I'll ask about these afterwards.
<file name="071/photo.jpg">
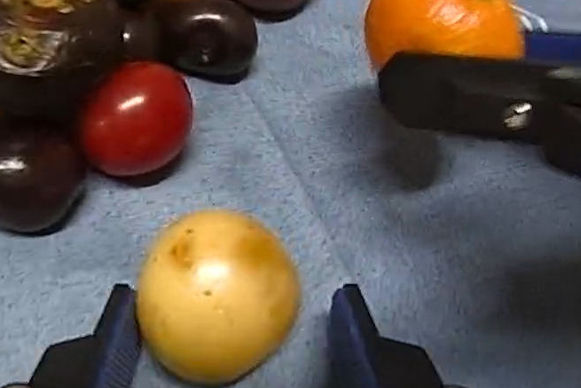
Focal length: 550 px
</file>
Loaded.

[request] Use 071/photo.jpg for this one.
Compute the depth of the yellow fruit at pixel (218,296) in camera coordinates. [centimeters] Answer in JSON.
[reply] {"answer_cm": 10.2}
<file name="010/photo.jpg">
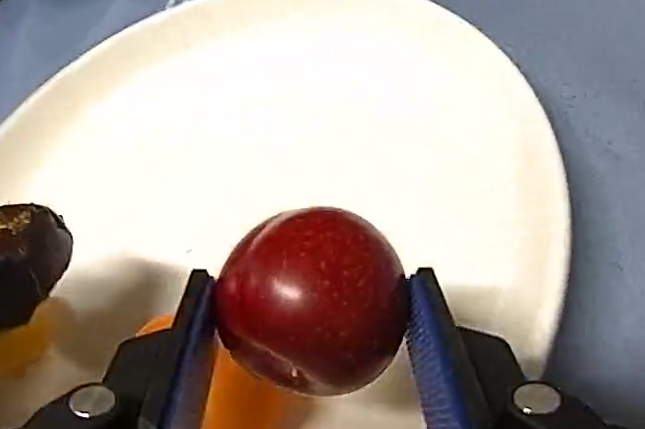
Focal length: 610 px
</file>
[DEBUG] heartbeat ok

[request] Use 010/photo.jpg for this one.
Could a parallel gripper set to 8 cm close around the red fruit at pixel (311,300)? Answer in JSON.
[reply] {"answer": true}
